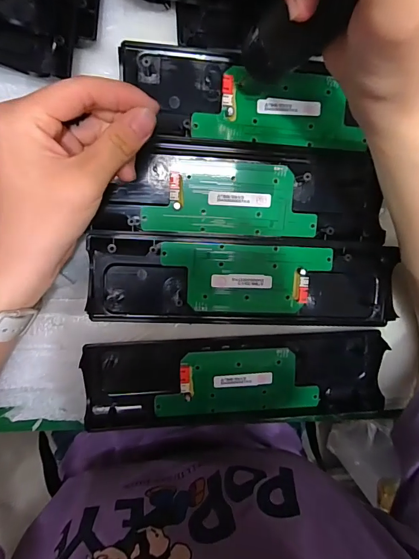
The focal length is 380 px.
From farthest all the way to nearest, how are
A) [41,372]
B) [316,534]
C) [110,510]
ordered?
[41,372] → [110,510] → [316,534]

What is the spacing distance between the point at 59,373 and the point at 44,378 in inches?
0.51

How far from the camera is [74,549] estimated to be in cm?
24.4

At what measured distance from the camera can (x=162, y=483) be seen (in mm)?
299

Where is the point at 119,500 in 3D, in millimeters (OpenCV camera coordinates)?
(-67, 165, 281)

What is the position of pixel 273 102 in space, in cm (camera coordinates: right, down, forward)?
(4.8, -13.4, 28.6)

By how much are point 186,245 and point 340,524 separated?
216mm

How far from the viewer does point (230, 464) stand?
0.293 m

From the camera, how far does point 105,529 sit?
0.258 meters

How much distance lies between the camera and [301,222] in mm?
302

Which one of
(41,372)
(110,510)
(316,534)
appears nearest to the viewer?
(316,534)

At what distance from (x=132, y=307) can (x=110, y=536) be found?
15.8 cm

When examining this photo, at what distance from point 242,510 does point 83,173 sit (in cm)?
23.8

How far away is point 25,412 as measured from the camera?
1.018 ft

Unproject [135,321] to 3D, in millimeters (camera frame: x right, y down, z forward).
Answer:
(-59, 34, 303)

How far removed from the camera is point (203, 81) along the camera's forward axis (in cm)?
28.6

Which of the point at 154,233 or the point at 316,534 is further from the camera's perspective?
the point at 154,233

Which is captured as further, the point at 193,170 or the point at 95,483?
the point at 95,483

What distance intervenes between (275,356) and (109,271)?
152 mm

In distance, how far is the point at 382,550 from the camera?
0.731 ft

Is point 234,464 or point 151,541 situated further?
point 234,464

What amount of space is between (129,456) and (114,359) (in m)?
0.159

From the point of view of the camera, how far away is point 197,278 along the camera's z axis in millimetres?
297
